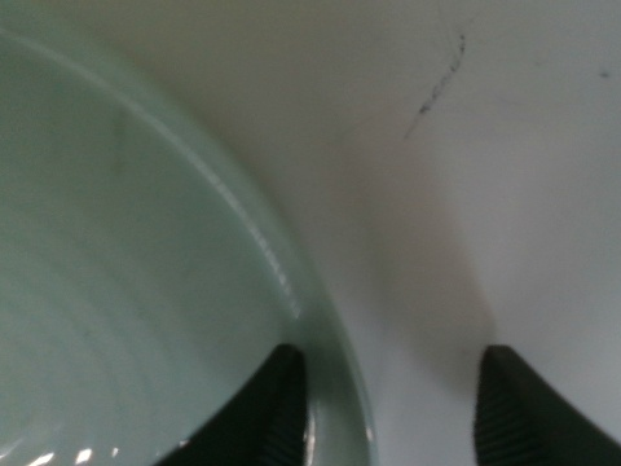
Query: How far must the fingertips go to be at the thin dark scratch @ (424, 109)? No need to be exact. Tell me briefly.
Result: 2 inches from the fingertips.
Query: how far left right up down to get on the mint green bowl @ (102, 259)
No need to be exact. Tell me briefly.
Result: Roughly 2 inches to the left and 1 inch up.
